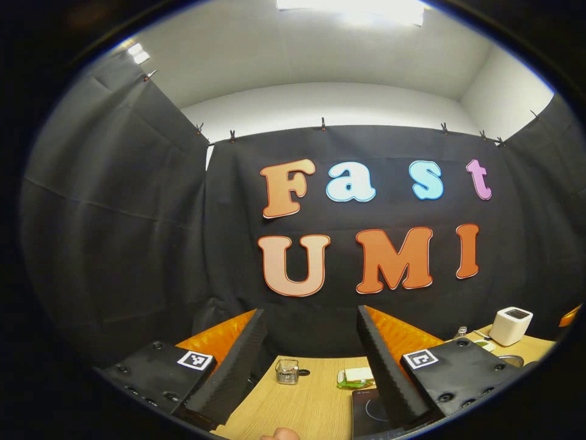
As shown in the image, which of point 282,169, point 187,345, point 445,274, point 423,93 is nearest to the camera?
point 187,345

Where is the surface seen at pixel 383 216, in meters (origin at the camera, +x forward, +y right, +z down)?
(0.771, 0.387, -0.020)

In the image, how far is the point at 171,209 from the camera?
0.66m

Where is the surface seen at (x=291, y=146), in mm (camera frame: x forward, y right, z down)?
(978, -13, -443)

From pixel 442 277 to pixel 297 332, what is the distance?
2.359ft

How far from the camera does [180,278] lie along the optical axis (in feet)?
2.10

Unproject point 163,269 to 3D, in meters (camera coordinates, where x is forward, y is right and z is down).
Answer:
(0.557, -0.462, 0.194)

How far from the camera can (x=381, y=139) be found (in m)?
0.88

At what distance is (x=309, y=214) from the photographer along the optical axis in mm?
852

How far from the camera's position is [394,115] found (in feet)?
4.79

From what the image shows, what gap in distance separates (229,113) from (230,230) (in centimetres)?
161.5

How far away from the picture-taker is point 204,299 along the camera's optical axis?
2.445 feet

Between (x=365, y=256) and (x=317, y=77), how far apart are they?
2.28 metres

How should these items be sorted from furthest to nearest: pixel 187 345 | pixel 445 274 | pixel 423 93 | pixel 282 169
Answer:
pixel 423 93 → pixel 282 169 → pixel 445 274 → pixel 187 345

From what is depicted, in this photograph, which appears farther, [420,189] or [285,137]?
[285,137]

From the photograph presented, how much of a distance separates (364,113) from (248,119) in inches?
43.98

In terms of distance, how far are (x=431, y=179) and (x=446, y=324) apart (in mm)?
825

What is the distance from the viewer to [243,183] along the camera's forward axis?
0.97 meters

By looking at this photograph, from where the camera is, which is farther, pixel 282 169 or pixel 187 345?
pixel 282 169

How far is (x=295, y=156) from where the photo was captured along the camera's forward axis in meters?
0.95

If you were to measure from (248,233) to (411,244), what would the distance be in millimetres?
738

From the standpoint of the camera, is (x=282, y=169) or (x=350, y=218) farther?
(x=282, y=169)

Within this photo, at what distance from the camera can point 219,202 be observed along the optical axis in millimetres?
929
